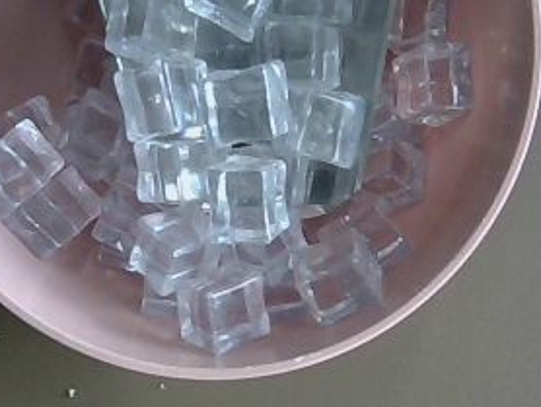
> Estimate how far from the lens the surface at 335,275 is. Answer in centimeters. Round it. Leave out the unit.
29
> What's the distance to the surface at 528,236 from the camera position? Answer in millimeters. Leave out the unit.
361
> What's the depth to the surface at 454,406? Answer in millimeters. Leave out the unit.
357
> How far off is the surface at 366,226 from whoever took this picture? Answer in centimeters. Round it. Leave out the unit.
30
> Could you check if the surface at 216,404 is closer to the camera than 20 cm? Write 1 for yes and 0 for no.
0
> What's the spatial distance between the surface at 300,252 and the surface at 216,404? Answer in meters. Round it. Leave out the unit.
0.10
